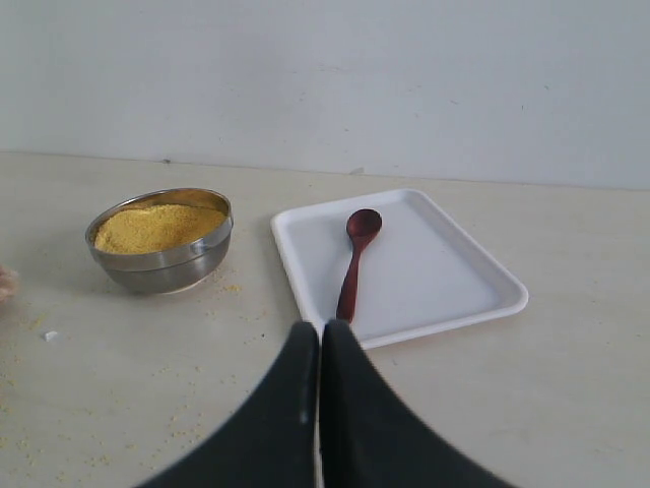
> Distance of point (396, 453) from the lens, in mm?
Approximately 67mm
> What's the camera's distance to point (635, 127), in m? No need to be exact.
Approximately 0.57m
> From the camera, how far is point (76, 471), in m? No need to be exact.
Approximately 0.33m
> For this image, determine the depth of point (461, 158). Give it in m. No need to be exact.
Approximately 0.66m
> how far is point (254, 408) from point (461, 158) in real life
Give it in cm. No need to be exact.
Approximately 62cm
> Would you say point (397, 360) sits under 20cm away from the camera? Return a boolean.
False
